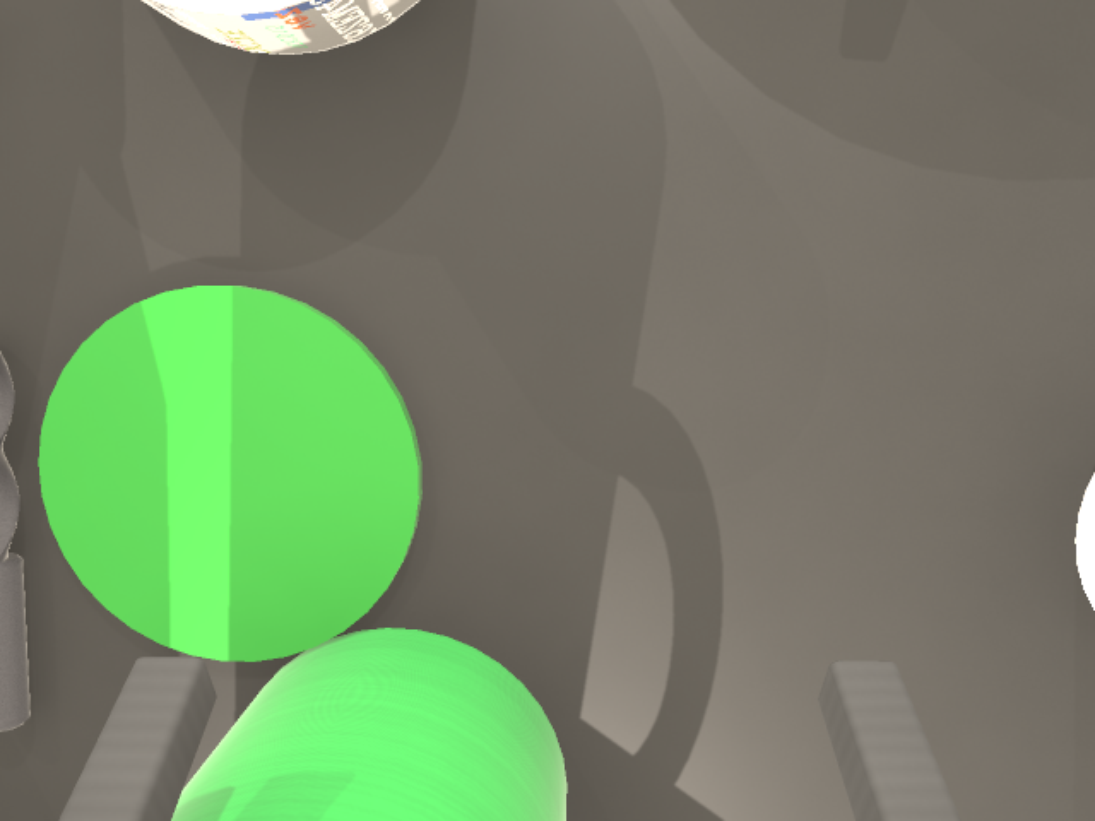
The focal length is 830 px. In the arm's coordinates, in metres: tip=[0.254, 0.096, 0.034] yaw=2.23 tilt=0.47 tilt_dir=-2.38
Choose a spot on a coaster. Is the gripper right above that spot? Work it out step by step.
Coaster: at (230, 472)
Spot straight below the gripper: (542, 532)
Error right in the image: about -0.069 m
Error up in the image: about 0.013 m
Image right, in the arm's axes = (cos(yaw), sin(yaw)) = (cos(2.23), sin(2.23)) = (-0.612, 0.790)
Image up, in the arm's axes = (-sin(yaw), cos(yaw)) = (-0.790, -0.612)
Move = error right * image right + error up * image up = -0.069 * (-0.612, 0.790) + 0.013 * (-0.790, -0.612) = (0.032, -0.062) m
Goal = tip + move = (0.254, 0.096) + (0.032, -0.062) = (0.286, 0.034) m
Length of the move = sqrt(0.032^2 + (-0.062)^2) = 0.070 m
Lined up (within 0.02 m)? 0.070 >= 0.02, so no
